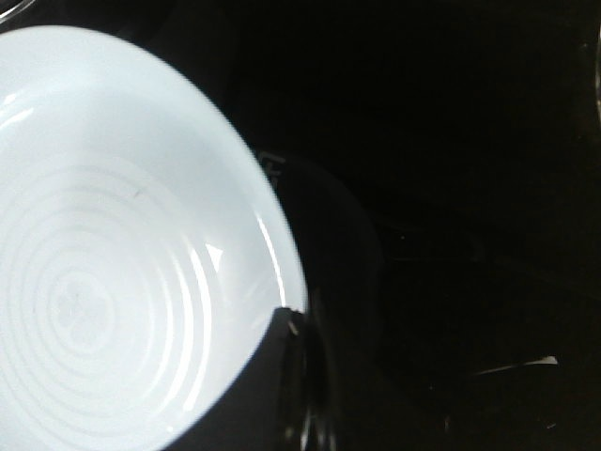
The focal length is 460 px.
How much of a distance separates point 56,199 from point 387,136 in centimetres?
13.1

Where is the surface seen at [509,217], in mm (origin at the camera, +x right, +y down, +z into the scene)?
(84, 1, 184)

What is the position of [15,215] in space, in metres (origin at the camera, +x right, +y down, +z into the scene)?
(-0.103, 0.000, 0.171)

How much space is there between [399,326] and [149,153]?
0.392 feet

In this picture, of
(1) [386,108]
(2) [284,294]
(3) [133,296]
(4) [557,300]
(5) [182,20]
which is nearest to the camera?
(2) [284,294]

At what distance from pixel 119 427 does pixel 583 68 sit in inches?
8.33

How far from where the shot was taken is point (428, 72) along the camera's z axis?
0.195m

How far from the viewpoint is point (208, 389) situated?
0.474 feet

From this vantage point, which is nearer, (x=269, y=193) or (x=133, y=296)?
(x=269, y=193)

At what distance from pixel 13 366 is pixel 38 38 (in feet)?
0.374

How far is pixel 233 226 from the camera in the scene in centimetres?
13.7

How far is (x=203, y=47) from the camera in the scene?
22.3 cm

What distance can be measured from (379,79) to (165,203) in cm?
10.7

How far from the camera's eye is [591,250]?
17.5 centimetres

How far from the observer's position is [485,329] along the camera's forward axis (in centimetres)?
18.3

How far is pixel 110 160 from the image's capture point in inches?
6.20

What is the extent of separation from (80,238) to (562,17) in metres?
0.201

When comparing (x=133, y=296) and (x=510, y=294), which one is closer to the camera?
(x=133, y=296)

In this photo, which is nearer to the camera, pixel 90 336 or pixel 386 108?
pixel 90 336

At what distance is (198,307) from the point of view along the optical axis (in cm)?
14.7

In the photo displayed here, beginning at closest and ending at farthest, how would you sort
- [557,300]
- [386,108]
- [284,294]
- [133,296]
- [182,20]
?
[284,294]
[133,296]
[557,300]
[386,108]
[182,20]

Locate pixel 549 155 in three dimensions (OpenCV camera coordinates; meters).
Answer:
(0.098, -0.023, 0.181)

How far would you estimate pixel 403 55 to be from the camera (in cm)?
19.8
